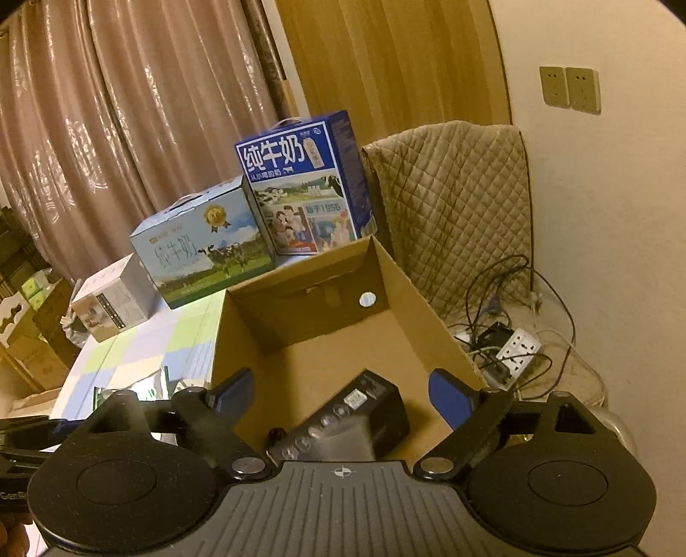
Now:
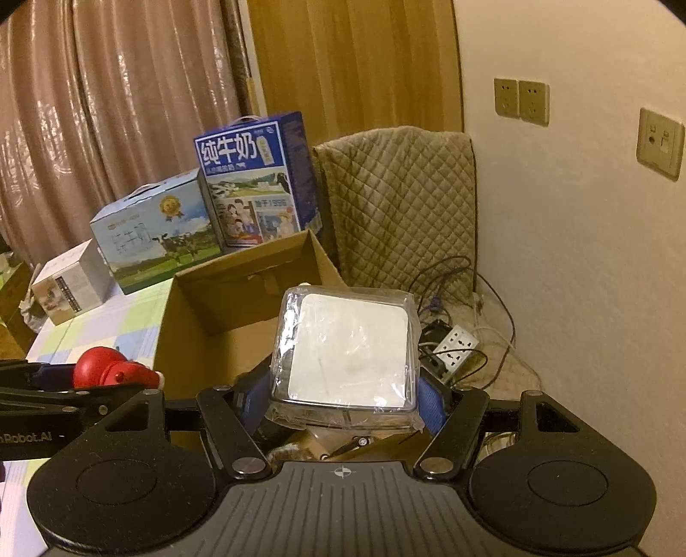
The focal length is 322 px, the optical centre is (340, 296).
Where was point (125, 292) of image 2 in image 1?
[172, 307]
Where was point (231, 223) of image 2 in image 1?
[281, 231]
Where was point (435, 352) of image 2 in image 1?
[499, 358]
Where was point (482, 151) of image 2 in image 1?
[533, 143]
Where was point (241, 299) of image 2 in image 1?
[300, 313]
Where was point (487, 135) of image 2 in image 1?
[537, 126]
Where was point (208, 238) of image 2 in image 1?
[257, 248]
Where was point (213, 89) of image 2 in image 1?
[247, 95]
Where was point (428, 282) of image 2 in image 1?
[487, 283]
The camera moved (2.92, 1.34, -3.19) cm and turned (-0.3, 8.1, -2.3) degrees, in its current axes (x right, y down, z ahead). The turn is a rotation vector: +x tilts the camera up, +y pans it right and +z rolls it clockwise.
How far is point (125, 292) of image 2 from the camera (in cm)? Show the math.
Same point in image 1: (172, 307)
Lens distortion: too large to triangulate
Depth by eye ≈ 64.2 cm
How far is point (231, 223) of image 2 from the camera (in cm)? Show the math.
Same point in image 1: (281, 231)
Lens distortion: too large to triangulate
Depth by eye ≈ 68.7 cm
